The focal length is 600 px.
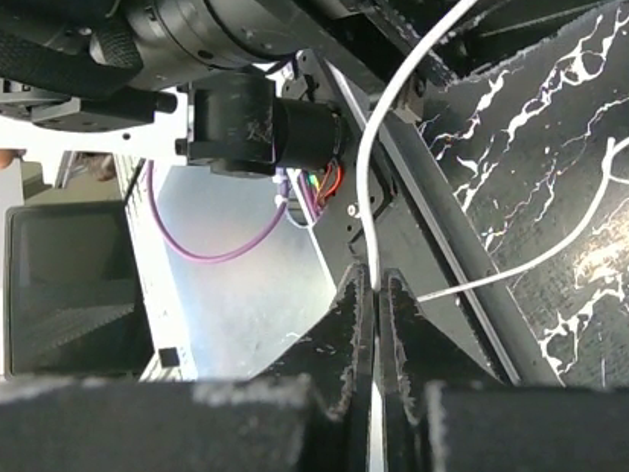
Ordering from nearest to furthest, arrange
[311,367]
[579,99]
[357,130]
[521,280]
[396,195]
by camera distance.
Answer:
[311,367] < [579,99] < [521,280] < [396,195] < [357,130]

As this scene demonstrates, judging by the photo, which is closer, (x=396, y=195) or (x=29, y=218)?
(x=396, y=195)

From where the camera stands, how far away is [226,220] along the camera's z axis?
753mm

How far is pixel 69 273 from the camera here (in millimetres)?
1605

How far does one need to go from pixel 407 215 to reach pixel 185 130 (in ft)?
0.603

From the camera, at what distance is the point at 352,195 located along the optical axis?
1.734ft

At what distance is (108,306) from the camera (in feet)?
5.408

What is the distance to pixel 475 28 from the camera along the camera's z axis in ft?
0.588

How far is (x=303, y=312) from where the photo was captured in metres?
0.600

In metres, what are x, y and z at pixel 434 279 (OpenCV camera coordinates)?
(0.092, 0.033, 0.453)

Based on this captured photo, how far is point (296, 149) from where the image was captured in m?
0.512

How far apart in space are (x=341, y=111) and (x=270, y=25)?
0.358m

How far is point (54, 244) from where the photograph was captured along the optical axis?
1.587m

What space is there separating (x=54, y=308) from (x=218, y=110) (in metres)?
1.308

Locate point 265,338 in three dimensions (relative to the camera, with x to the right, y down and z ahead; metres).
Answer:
(-0.051, 0.110, 0.667)

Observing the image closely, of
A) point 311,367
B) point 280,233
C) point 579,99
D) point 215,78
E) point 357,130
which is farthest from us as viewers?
point 280,233

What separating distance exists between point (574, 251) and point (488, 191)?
80mm

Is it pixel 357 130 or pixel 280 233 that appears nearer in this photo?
pixel 357 130

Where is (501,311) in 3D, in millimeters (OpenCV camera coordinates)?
(129, 52, 403)

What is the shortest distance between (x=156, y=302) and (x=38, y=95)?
731 millimetres

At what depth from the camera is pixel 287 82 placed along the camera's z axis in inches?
23.85

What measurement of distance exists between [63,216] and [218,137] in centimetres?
126.7

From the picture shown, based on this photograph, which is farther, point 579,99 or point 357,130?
point 357,130
